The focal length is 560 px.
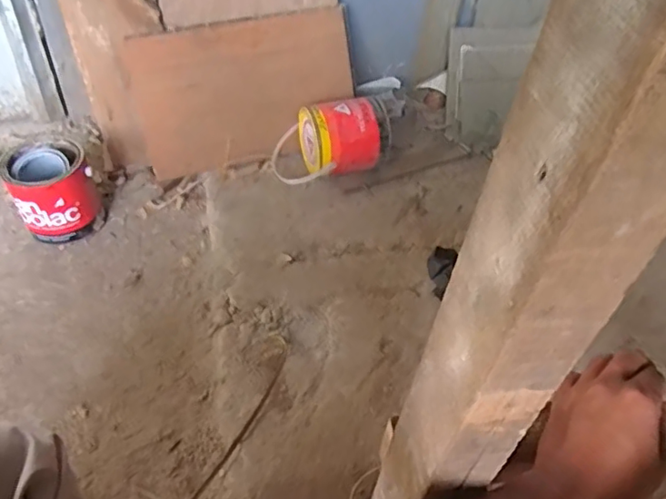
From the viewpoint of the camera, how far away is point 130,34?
111.4 centimetres

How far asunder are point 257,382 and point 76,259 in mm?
464

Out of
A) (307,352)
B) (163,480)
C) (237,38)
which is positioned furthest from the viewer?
(237,38)

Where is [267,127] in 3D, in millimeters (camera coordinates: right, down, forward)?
(-144, -269, 1239)

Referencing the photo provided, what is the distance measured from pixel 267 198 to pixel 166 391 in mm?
456

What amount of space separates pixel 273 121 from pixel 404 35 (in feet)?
1.304

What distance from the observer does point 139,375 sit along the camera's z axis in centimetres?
92.1

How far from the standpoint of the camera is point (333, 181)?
1.217 meters

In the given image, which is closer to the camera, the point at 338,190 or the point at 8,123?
the point at 338,190

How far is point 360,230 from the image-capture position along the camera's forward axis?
3.700ft

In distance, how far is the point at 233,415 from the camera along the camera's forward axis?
0.858m

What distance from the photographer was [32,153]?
107.3cm

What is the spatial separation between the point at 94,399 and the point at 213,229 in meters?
0.388

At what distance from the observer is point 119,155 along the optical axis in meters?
1.235

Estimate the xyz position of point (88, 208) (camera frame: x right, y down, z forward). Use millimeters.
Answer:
(-476, -81, 1087)

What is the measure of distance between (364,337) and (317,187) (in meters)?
0.390

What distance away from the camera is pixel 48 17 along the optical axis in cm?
127.6

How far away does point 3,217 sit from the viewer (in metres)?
1.138

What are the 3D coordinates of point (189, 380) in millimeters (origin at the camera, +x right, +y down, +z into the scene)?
(-233, 213, 912)

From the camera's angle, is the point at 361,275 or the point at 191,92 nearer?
the point at 361,275

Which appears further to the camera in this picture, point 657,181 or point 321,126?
point 321,126

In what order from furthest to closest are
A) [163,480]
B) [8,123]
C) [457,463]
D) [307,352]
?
1. [8,123]
2. [307,352]
3. [163,480]
4. [457,463]

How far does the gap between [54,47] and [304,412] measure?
1060 mm
